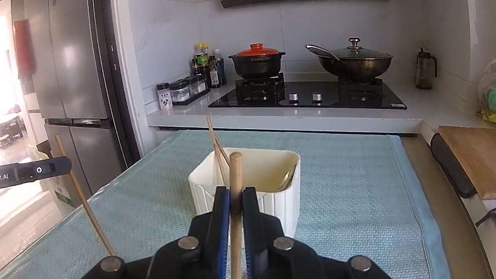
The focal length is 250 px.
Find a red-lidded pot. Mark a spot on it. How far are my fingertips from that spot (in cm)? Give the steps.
Where the fingertips would meet: pixel (236, 196), depth ≈ 12.9 cm
Red-lidded pot: pixel (257, 60), depth ≈ 99.7 cm
Ahead = object depth - fingertip depth = 99.7 - 12.9 = 86.8 cm
Right of the fingertips ≈ 9.3 cm
Down from the fingertips ≈ -30.7 cm
Straight-line distance = √(ahead² + right² + down²) = √(86.8² + 9.3² + (-30.7)²) = 92.5 cm
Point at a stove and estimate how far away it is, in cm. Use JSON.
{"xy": [303, 98], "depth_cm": 93.3}
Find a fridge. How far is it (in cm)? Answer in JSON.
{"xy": [71, 40], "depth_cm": 96.5}
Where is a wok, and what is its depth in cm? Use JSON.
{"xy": [354, 62], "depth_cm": 80.0}
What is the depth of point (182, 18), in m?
1.210
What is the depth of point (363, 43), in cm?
109.8
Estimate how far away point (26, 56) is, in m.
1.211
